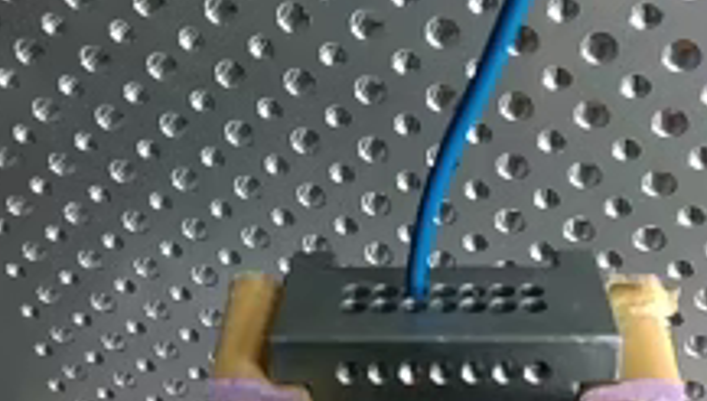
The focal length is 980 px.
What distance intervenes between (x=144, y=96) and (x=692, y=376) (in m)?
0.188

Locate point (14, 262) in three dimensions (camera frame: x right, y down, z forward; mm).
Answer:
(-116, 21, 350)

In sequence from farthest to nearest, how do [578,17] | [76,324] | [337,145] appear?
1. [76,324]
2. [337,145]
3. [578,17]

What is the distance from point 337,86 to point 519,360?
6.53 inches

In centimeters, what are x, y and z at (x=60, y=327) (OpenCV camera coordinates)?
(-10.6, 4.6, 36.9)

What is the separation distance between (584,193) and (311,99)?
81mm

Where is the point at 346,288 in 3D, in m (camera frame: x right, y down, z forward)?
(-0.001, 0.011, 0.122)

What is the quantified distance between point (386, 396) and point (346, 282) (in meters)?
0.015

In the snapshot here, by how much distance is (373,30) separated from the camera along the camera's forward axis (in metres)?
0.257

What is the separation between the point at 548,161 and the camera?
0.872ft

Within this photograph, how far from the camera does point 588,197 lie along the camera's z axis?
270 mm

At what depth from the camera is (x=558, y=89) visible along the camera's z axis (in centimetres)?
25.1

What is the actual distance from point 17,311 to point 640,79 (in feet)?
0.784

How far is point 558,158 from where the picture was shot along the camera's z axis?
264mm

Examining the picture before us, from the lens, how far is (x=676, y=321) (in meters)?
0.294

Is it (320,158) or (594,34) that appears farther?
(320,158)

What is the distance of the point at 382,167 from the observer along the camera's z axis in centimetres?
28.2

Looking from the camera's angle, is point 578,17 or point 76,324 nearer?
point 578,17

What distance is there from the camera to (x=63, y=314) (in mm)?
361

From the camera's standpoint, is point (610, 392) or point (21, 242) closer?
point (610, 392)

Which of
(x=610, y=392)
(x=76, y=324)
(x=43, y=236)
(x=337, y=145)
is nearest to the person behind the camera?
(x=610, y=392)

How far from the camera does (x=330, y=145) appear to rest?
28.2 cm

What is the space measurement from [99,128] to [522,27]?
5.23 inches
